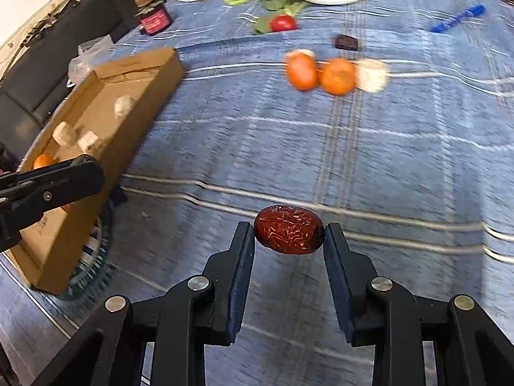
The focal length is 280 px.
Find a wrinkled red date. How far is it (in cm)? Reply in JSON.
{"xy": [289, 229], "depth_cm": 11.2}
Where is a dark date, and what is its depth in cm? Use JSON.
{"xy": [346, 42], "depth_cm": 26.8}
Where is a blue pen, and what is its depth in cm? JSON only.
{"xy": [458, 17], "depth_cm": 27.4}
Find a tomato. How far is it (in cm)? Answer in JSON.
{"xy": [282, 23], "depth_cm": 30.6}
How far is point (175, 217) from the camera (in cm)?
20.0
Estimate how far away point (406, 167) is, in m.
0.181
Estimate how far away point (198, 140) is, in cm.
24.4
